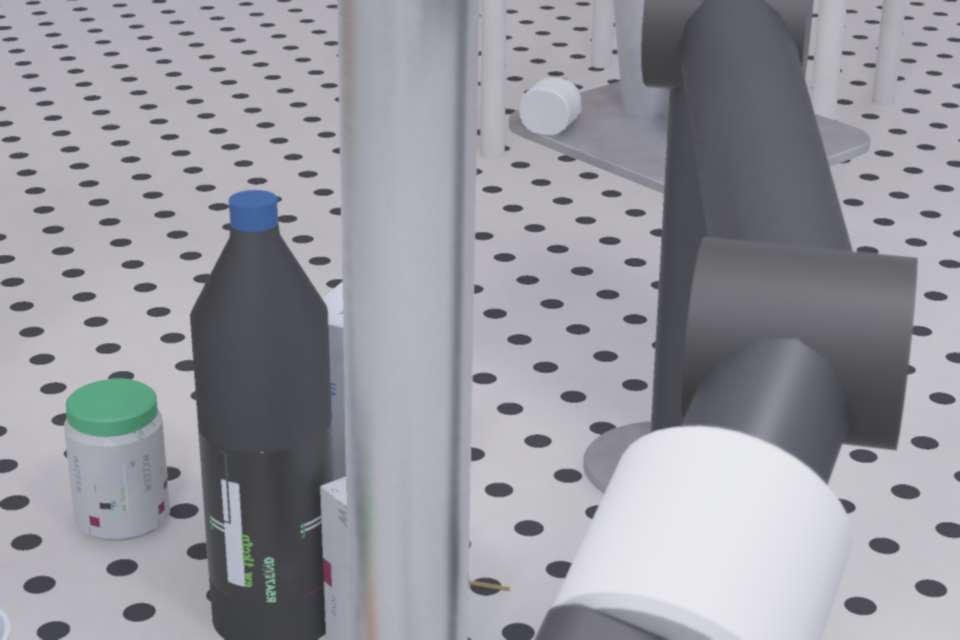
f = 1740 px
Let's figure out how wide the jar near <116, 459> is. Approximately 0.07 metres
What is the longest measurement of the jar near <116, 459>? Approximately 0.12 metres
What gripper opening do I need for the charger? Approximately 0.05 metres
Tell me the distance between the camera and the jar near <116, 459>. Approximately 1.26 metres
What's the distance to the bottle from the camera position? Approximately 1.10 metres
